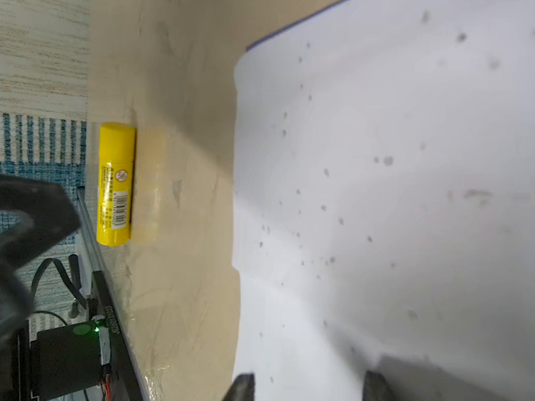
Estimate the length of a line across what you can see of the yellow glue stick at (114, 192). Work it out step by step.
Real span ≈ 10.1 cm
Edges: (111, 246), (118, 123)
Span in pixels = √((118 - 111)² + (246 - 123)²) = 123 px
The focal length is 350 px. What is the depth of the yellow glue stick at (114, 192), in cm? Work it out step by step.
Depth = focal length × real span / span in pixels = 350 × 10.1 / 123 = 28.7 cm
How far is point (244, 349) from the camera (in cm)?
15.5
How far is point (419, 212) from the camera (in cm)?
8.5
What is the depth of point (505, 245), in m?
0.070
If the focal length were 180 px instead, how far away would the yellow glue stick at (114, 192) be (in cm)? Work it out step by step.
Depth = focal length × real span / span in pixels = 180 × 10.1 / 123 = 14.8 cm
